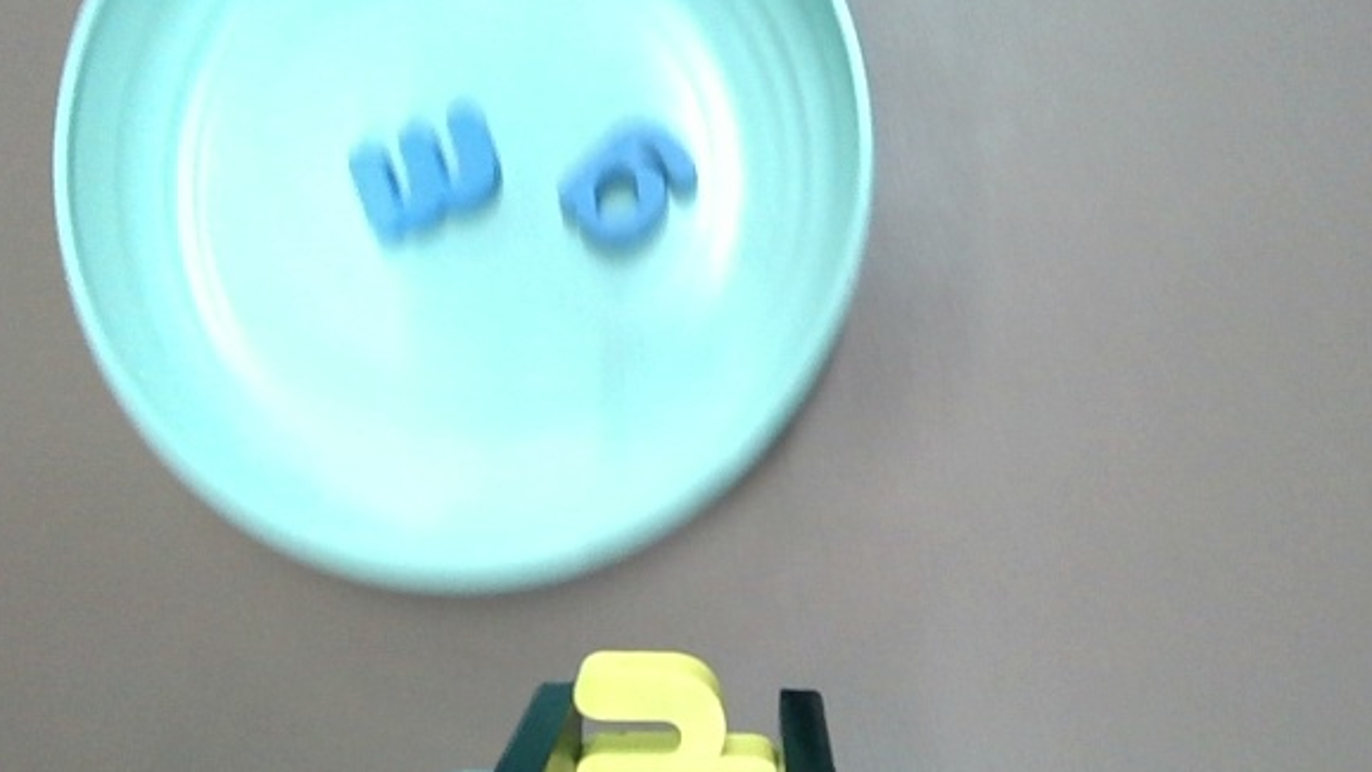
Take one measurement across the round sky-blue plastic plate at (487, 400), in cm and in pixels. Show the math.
Actual size ≈ 19.5 cm
Edges: (60, 216), (867, 216)
Size in pixels = 867 - 60 = 807 px
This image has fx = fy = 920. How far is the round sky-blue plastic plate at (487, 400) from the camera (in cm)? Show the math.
Depth = focal length · actual size / size in pixels = 920 · 19.5 / 807 = 22.2 cm
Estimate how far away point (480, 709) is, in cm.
24.6
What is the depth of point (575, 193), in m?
0.23
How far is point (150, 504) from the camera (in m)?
0.25
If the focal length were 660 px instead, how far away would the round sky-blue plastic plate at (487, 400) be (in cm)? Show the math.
Depth = focal length · actual size / size in pixels = 660 · 19.5 / 807 = 15.9 cm
